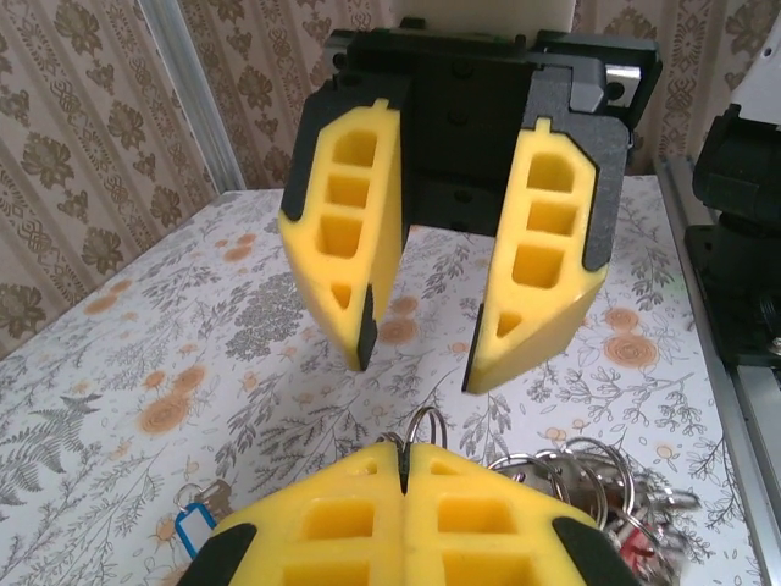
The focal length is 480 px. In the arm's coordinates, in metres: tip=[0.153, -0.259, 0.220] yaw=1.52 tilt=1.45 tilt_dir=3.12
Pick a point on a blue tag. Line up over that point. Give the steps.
Blue tag: at (193, 524)
Going straight down, the gripper lands: below the picture
Error right in the picture ≈ -0.182 m
Error up in the picture ≈ 0.124 m
Picture right, in the arm's axes = (cos(yaw), sin(yaw)) = (cos(1.52), sin(1.52)) = (0.051, 0.999)
Picture up, in the arm's axes = (-sin(yaw), cos(yaw)) = (-0.999, 0.051)
Move = error right × picture right + error up × picture up = -0.182 × (0.051, 0.999) + 0.124 × (-0.999, 0.051) = (-0.133, -0.175) m
New position = tip + move = (0.153, -0.259) + (-0.133, -0.175) = (0.020, -0.434) m
Length of the move = √((-0.133)² + (-0.175)²) = 0.220 m
Lined up before moving (within 0.02 m)? 0.220 ≥ 0.02, so no
